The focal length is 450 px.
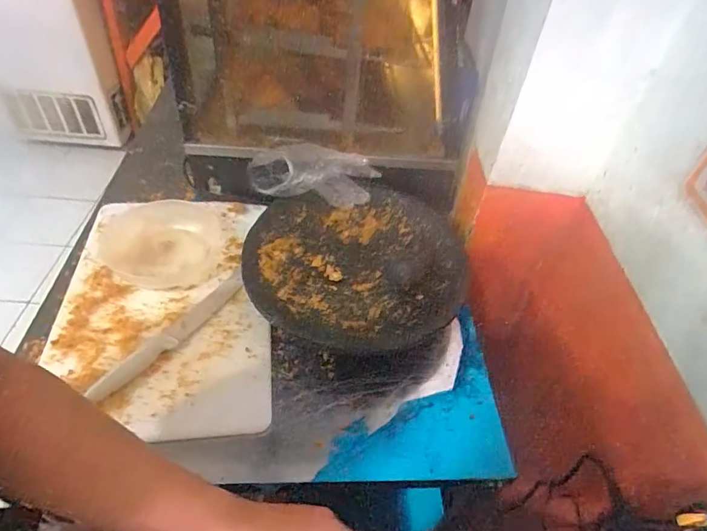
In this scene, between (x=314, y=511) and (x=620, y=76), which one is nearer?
(x=314, y=511)

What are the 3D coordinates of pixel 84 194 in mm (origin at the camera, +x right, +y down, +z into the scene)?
(-1252, -330, 2090)

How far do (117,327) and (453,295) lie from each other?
477 millimetres

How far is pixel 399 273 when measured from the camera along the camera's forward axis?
0.691 m

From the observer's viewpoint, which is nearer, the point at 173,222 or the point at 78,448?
the point at 78,448

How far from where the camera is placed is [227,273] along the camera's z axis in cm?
70.9

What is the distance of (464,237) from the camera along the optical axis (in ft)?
2.439

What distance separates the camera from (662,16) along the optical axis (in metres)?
0.462

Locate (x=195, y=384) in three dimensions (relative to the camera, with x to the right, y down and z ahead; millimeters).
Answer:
(-204, 154, 579)

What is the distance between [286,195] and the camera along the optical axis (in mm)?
760

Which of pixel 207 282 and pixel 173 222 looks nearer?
pixel 207 282

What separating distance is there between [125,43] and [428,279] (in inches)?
70.58

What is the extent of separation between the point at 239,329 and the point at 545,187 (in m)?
0.501

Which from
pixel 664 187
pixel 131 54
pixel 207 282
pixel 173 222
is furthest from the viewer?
pixel 131 54

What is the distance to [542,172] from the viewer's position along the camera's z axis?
0.666 metres

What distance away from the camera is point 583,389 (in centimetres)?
72.9

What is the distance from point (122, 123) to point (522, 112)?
78.85 inches

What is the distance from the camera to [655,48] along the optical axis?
1.633 feet

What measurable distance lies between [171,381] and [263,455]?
0.505 ft

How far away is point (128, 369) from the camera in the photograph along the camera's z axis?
1.932 feet

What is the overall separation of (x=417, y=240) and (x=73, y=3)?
1.815 m

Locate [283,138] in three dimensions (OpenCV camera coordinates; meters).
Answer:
(-0.117, -0.212, 0.752)

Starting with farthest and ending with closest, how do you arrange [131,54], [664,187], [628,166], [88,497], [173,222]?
[131,54] → [173,222] → [628,166] → [664,187] → [88,497]
